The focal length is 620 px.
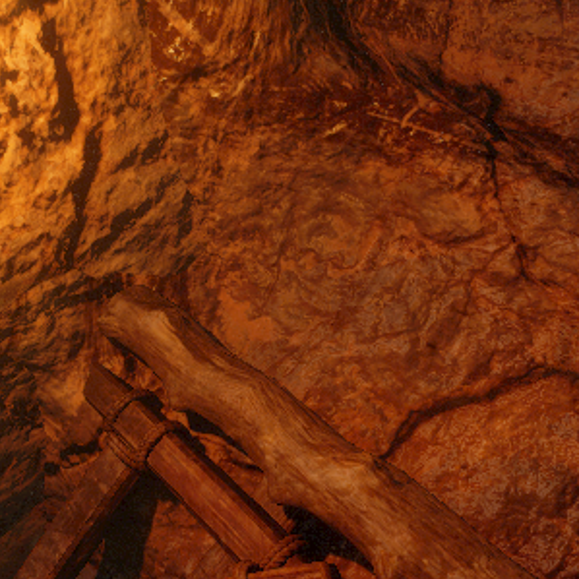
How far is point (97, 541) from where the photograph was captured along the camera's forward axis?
9.68 ft

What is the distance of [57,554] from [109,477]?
453 millimetres

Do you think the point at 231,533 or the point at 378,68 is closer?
the point at 231,533

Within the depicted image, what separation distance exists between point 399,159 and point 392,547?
1.84 meters

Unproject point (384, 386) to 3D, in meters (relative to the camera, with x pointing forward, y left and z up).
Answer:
(3.16, -0.45, -0.49)

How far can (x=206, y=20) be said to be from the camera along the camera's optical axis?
2783 millimetres

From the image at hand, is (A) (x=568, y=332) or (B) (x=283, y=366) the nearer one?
(A) (x=568, y=332)

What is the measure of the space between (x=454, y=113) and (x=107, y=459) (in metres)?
2.41

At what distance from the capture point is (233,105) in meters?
3.08

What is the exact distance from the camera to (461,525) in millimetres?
2262

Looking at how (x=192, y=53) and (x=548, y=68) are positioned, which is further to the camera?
(x=548, y=68)

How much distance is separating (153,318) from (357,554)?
1470 mm

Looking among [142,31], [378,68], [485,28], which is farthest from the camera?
[485,28]

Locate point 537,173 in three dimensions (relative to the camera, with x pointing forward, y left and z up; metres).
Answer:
(3.03, -1.08, 0.51)

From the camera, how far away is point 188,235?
346 cm

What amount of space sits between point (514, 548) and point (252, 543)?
3.75 ft

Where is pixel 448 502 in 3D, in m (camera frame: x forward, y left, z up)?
(2.91, -0.70, -0.97)

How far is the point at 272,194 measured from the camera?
3.43 meters

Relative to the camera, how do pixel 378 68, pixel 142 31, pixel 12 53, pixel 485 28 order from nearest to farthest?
pixel 12 53 → pixel 142 31 → pixel 378 68 → pixel 485 28

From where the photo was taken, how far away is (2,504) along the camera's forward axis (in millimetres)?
3300

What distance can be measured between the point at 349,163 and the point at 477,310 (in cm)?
97

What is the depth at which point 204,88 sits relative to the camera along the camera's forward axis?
2.99 meters

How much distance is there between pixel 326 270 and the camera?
11.5 ft
